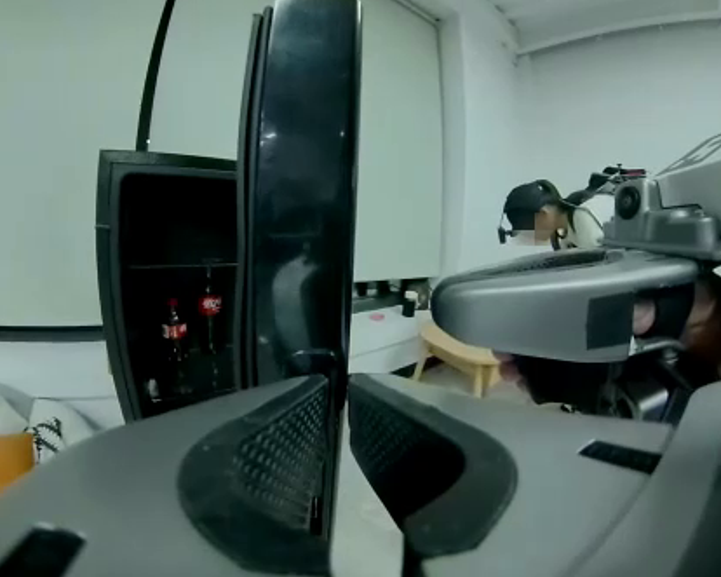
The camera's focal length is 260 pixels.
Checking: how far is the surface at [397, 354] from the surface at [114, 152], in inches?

about 55.2in

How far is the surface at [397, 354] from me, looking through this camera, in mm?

about 1417mm

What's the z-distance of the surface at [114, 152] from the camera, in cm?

about 23.6cm

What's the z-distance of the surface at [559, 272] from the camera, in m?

about 0.097m

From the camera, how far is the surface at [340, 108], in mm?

about 94mm

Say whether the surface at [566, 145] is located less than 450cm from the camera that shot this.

yes

